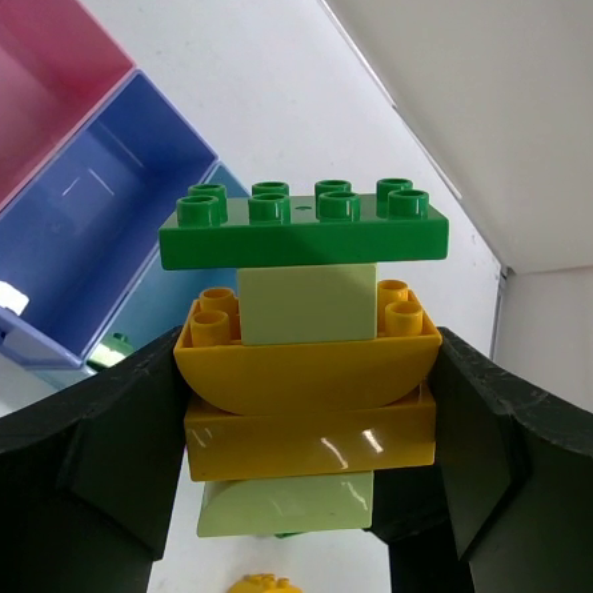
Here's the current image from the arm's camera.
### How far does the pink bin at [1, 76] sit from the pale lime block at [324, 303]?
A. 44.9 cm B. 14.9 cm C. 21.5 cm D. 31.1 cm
D.

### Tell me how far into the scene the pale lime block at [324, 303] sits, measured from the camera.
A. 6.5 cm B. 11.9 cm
B.

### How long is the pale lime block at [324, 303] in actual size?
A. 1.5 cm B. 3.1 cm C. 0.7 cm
B.

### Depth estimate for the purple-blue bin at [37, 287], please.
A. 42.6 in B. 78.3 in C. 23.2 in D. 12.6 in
D.

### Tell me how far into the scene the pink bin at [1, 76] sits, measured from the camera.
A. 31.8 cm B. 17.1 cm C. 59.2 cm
A.

